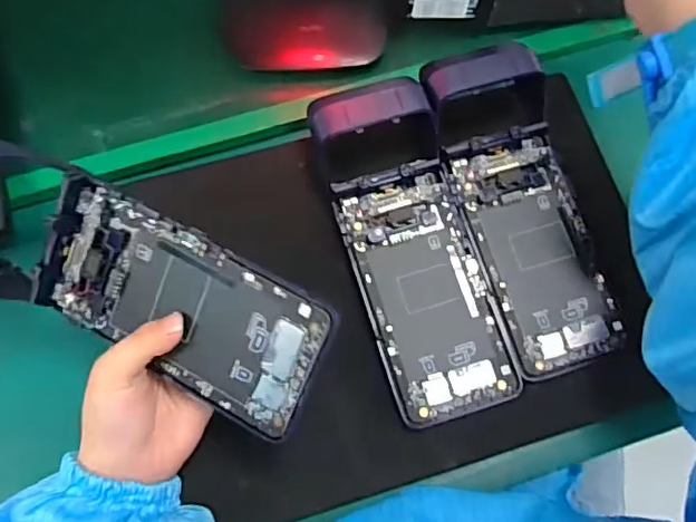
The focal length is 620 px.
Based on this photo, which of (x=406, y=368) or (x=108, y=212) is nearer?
(x=108, y=212)

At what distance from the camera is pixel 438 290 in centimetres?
41.0

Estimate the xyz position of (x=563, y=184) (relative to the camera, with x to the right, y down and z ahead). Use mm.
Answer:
(151, -53, 435)

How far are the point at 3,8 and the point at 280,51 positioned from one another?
21.8cm

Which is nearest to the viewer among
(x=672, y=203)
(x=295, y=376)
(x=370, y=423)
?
(x=295, y=376)

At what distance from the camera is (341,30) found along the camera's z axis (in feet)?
1.501

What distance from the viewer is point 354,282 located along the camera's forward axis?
0.413m

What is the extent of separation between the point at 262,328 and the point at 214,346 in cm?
3.0

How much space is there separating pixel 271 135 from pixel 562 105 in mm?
218

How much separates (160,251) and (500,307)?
218 mm

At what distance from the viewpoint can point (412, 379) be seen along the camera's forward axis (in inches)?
15.41

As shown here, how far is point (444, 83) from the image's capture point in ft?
1.382

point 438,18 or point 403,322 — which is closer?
point 403,322

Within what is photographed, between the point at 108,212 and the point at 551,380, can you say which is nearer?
the point at 108,212

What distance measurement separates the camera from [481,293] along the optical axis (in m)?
0.411

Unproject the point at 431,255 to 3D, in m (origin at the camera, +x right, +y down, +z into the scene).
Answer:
(0.056, -0.003, 0.417)

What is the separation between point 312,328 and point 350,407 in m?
0.109

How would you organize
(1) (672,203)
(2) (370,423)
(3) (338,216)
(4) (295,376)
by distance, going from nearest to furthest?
(4) (295,376), (1) (672,203), (2) (370,423), (3) (338,216)

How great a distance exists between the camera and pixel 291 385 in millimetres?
304

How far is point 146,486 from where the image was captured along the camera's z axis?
13.17 inches

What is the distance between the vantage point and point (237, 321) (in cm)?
31.1

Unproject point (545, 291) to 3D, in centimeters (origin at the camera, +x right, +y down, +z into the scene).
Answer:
(13.1, 2.0, 41.3)

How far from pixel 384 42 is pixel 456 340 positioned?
0.229m
